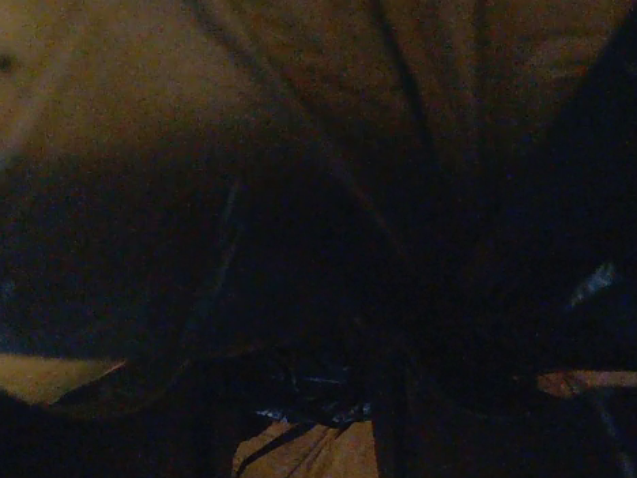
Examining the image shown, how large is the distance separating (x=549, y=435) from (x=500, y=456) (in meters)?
0.010

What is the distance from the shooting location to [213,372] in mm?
97

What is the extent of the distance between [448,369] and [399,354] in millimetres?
10

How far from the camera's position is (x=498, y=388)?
7.2cm

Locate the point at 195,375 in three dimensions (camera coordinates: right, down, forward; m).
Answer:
(-0.019, 0.021, 0.083)

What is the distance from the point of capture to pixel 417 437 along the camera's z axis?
0.247 feet

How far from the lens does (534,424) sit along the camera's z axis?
0.044 m

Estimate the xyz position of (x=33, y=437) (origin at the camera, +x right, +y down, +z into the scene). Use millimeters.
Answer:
(-22, 15, 41)

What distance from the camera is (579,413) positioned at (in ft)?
0.125

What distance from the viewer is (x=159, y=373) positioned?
3.20 inches

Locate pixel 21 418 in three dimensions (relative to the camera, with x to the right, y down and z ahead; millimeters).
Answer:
(-22, 13, 39)

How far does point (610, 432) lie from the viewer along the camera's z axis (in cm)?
3.4

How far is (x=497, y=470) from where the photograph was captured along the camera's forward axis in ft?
0.175

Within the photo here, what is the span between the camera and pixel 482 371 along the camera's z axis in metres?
0.083
